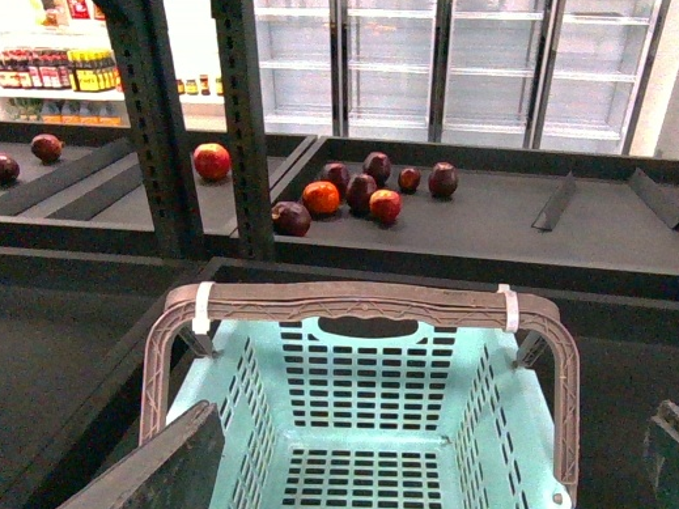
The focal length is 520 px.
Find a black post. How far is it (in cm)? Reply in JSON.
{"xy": [233, 7], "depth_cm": 66.4}
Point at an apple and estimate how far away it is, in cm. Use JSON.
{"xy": [0, 166], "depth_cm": 133.5}
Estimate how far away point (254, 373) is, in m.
0.53
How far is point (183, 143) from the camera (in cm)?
84.2
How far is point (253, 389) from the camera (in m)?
0.53
